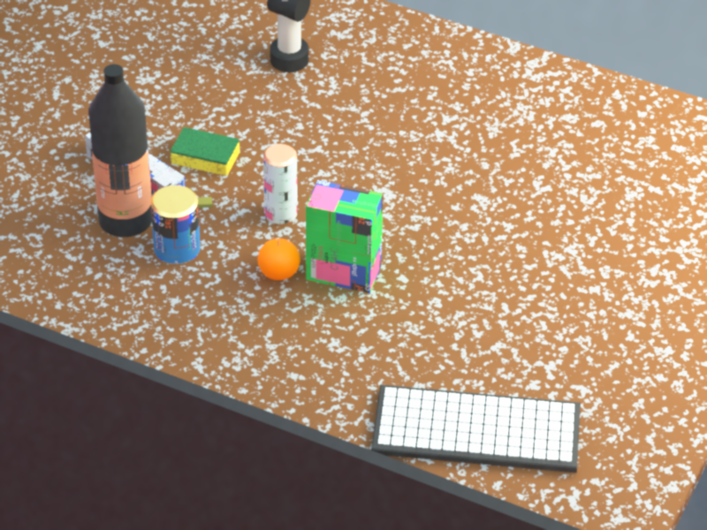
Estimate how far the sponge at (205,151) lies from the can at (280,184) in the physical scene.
0.20 metres
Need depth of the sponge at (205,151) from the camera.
3.67 metres
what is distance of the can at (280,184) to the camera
3.52 metres
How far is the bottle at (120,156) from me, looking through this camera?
3.45 metres
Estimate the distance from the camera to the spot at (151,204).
3.47 metres
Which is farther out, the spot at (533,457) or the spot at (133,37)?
the spot at (133,37)
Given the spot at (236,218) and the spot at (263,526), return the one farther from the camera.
the spot at (236,218)
